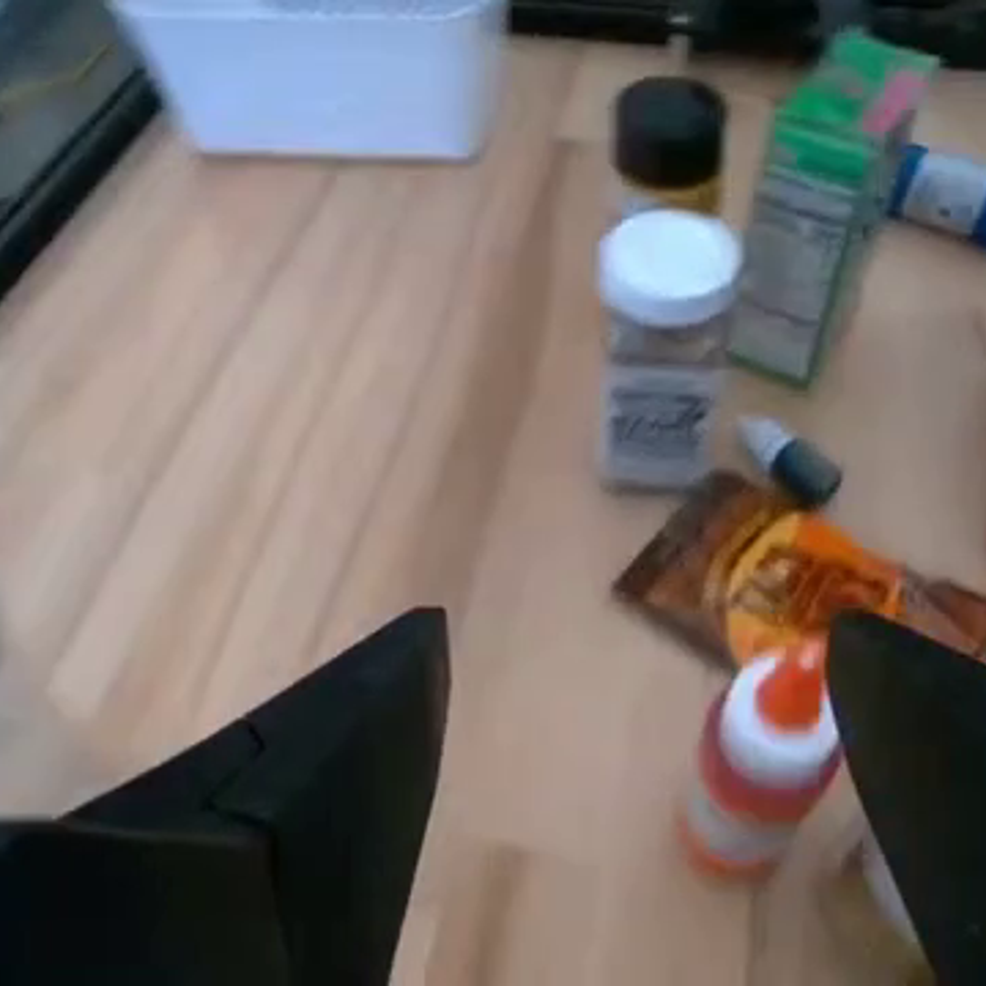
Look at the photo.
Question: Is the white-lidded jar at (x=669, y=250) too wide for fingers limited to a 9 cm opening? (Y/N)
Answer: N.

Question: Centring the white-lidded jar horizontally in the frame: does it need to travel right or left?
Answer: left

